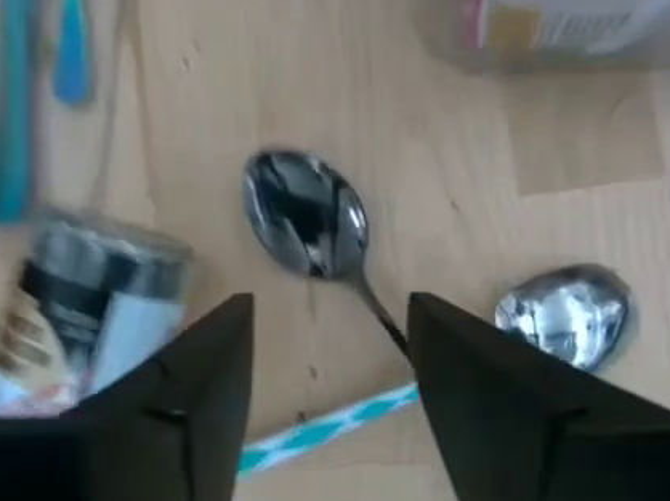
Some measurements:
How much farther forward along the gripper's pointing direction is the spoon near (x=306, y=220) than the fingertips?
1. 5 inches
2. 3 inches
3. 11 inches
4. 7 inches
2. 3 inches

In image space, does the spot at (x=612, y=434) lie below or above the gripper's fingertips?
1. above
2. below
2. below

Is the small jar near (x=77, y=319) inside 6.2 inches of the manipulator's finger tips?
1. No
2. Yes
2. Yes

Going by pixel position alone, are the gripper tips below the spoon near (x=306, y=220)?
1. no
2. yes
2. yes

